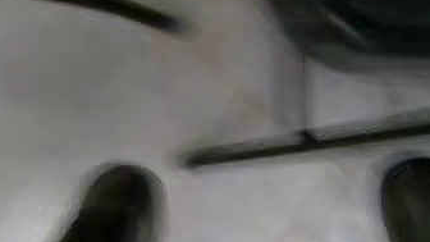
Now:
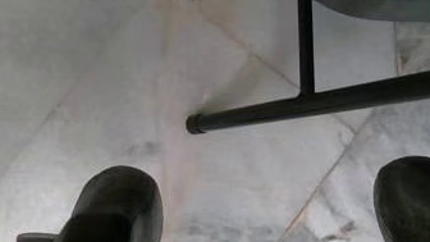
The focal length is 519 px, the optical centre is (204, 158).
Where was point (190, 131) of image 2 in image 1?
[182, 170]
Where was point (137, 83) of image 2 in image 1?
[132, 123]
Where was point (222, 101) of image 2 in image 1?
[212, 140]
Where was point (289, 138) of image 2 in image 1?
[279, 177]
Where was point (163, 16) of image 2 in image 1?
[157, 58]
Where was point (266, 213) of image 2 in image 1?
out of view
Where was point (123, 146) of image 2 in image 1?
hidden
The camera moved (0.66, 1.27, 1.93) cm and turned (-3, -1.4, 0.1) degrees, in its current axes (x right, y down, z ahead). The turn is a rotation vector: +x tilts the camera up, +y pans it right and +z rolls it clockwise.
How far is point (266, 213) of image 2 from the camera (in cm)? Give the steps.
Match in image 1: out of view, so can't triangulate
Depth by eye: about 64.9 cm
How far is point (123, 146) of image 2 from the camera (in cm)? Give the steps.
Match in image 1: hidden, so can't triangulate
Depth by eye: about 62.6 cm
